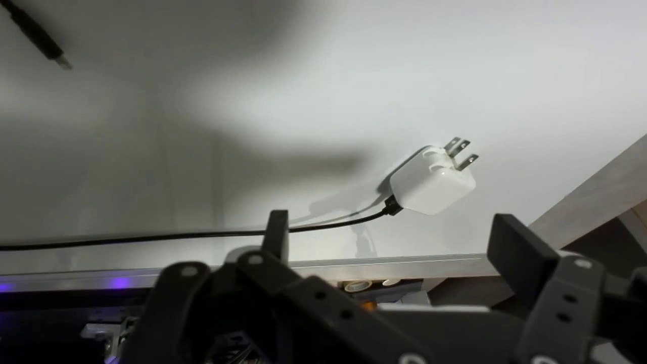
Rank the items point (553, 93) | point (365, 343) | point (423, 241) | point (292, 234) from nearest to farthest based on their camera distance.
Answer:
point (365, 343) < point (553, 93) < point (292, 234) < point (423, 241)

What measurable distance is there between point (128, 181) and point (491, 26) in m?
0.233

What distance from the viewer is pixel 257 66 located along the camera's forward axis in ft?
0.619

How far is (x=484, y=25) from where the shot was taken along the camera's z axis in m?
0.194

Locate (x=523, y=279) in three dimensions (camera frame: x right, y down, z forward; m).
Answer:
(0.073, 0.035, 0.135)

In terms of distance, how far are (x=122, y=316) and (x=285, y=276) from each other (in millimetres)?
436

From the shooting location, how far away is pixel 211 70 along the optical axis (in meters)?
0.186

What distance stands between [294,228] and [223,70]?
16.6 cm

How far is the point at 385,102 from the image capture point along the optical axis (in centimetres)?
22.4

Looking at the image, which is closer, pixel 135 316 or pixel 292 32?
pixel 292 32

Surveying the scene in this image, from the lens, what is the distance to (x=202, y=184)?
25.3 cm

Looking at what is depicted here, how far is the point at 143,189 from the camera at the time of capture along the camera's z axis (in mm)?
246

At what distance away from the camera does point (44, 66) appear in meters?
0.168

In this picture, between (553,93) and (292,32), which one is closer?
(292,32)

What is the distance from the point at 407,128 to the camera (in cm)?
24.7

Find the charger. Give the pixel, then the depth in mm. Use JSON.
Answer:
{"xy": [432, 182], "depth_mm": 253}

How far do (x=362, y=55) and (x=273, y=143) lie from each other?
78 millimetres

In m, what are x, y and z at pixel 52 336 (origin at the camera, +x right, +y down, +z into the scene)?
(-0.336, 0.188, 0.458)
